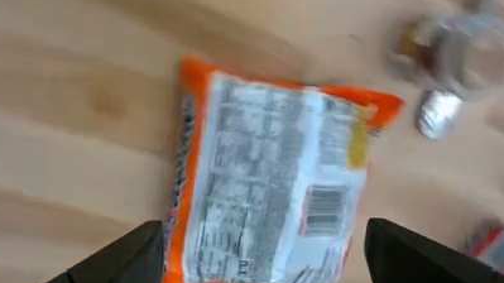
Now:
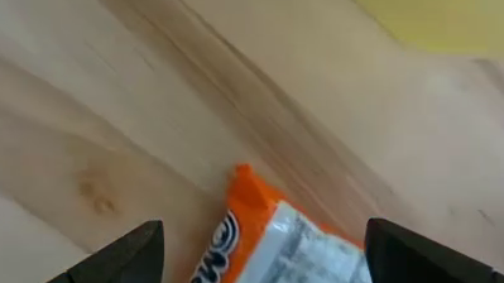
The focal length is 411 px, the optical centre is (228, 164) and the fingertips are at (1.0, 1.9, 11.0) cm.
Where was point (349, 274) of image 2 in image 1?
[266, 101]
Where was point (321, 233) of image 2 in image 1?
[245, 82]
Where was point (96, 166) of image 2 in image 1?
[102, 90]
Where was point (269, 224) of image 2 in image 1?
[211, 87]
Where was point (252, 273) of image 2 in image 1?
[210, 119]
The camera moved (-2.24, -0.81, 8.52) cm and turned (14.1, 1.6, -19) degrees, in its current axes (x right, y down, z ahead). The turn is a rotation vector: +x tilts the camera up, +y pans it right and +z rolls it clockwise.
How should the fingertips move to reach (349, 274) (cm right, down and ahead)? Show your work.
Match in image 1: (266, 101)
Lens distortion: small
Corrected for the turn = (266, 101) rotated by (-14.1, -1.6, 19) degrees = (256, 215)
Shift in x = 256 - 349 = -93 px
Pixels from centre = 256 - 228 = 28 px
Depth = (focal length * move right - pixels from centre * move ahead) / shift = (411 * (-2.24) - 28 * 8.52) / (-93) = (-920.64 - 238.56) / (-93) = -1159.2 / (-93) = 12.5 cm
Right of the camera = (x - centre x) * depth / focal length = (349 - 228) * 12.5 / 411 = 3.7 cm
Down from the camera = (y - centre y) * depth / focal length = (274 - 164) * 12.5 / 411 = 3.3 cm
From the fingertips = (right, down, depth) - fingertips = (3.7, 3.3, 12.5) - (1.0, 1.9, 11.0) = (2.7, 1.4, 1.5) cm
If I closed now, would that point be between the fingertips? no
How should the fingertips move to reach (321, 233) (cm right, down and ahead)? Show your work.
Match in image 1: (245, 82)
Lens distortion: small
Corrected for the turn = (245, 82) rotated by (-14.1, -1.6, 19) degrees = (242, 190)
Shift in x = 242 - 321 = -79 px
Pixels from centre = 242 - 228 = 14 px
Depth = (focal length * move right - pixels from centre * move ahead) / shift = (411 * (-2.24) - 14 * 8.52) / (-79) = (-920.64 - 119.28) / (-79) = -1039.92 / (-79) = 13.2 cm
Right of the camera = (x - centre x) * depth / focal length = (321 - 228) * 13.2 / 411 = 3.0 cm
Down from the camera = (y - centre y) * depth / focal length = (233 - 164) * 13.2 / 411 = 2.2 cm
From the fingertips = (right, down, depth) - fingertips = (3.0, 2.2, 13.2) - (1.0, 1.9, 11.0) = (2.0, 0.3, 2.2) cm
If I closed now, would that point be between the fingertips? no
